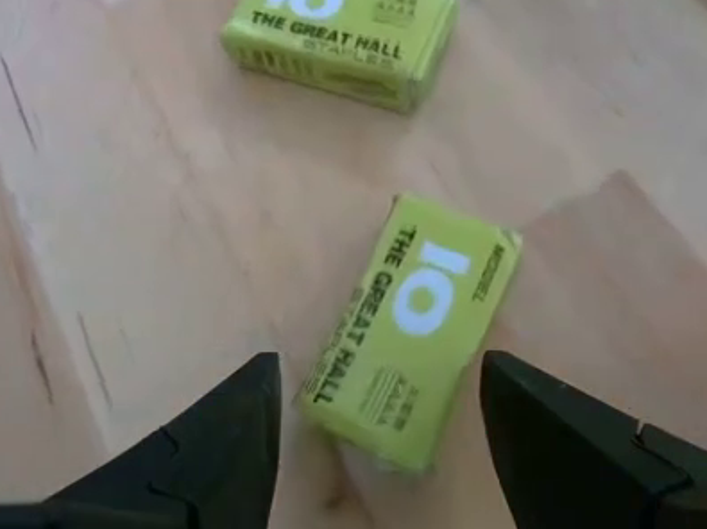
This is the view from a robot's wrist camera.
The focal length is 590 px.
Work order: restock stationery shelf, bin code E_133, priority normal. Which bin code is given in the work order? E_133
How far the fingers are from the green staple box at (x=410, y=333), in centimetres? About 1.1 centimeters.
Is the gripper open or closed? The gripper is open.
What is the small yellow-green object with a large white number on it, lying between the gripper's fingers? It is a small box of staples.
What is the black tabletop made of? The surface isn't black; it is a light, pale brown color with a wood-like grain.
